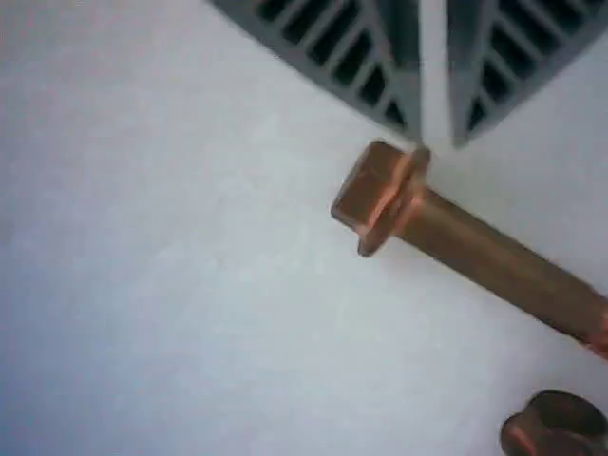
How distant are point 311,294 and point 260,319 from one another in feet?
0.072

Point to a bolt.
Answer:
(474,251)

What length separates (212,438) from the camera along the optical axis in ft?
0.506

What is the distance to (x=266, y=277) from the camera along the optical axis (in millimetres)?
173

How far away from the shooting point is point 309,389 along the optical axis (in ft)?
0.521

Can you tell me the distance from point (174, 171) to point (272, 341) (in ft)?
0.282

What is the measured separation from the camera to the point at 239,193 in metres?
0.186

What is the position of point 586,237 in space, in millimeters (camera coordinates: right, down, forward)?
(118, 4, 179)

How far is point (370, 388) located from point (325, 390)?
0.017 m

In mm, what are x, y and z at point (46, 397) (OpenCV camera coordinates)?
(-95, 63, 159)

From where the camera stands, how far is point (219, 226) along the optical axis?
0.181 metres

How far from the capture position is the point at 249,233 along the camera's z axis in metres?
0.180

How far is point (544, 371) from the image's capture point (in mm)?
163

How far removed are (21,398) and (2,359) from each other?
0.057ft

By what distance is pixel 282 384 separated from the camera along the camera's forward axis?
159 mm
